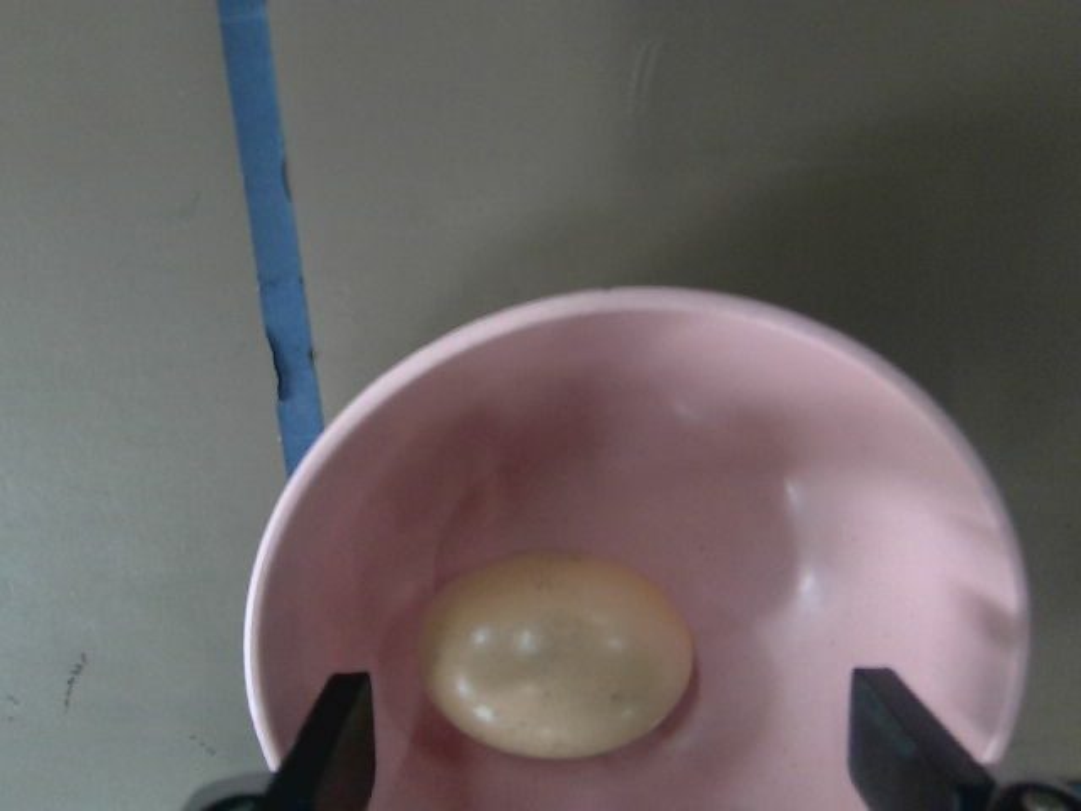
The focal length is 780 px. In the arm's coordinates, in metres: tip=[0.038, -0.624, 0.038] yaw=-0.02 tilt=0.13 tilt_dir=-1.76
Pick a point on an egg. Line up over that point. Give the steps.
Egg: pixel (558, 654)
Where the gripper would land: (605, 688)
Gap right in the image ~ -0.009 m
Gap up in the image ~ 0.008 m
Image right, in the arm's axes = (cos(yaw), sin(yaw)) = (cos(-0.02), sin(-0.02)) = (1.000, -0.020)
Image up, in the arm's axes = (-sin(yaw), cos(yaw)) = (0.020, 1.000)
Move = gap right * image right + gap up * image up = -0.009 * (1.000, -0.020) + 0.008 * (0.020, 1.000) = (-0.009, 0.008) m
New position = tip + move = (0.038, -0.624) + (-0.009, 0.008) = (0.029, -0.616) m
Length of the move = sqrt((-0.009)**2 + 0.008**2) = 0.012 m
Lined up to begin with (within 0.02 m)? 0.012 < 0.02, so yes
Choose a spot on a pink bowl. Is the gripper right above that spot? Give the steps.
Pink bowl: pixel (706, 440)
Where the gripper would land: (605, 688)
Gap right in the image ~ 0.024 m
Gap up in the image ~ 0.046 m
Image right, in the arm's axes = (cos(yaw), sin(yaw)) = (cos(-0.02), sin(-0.02)) = (1.000, -0.020)
Image up, in the arm's axes = (-sin(yaw), cos(yaw)) = (0.020, 1.000)
Move = gap right * image right + gap up * image up = 0.024 * (1.000, -0.020) + 0.046 * (0.020, 1.000) = (0.025, 0.046) m
New position = tip + move = (0.038, -0.624) + (0.025, 0.046) = (0.063, -0.578) m
Length of the move = sqrt(0.025**2 + 0.046**2) = 0.052 m
Lined up (within 0.02 m)? 0.052 >= 0.02, so no
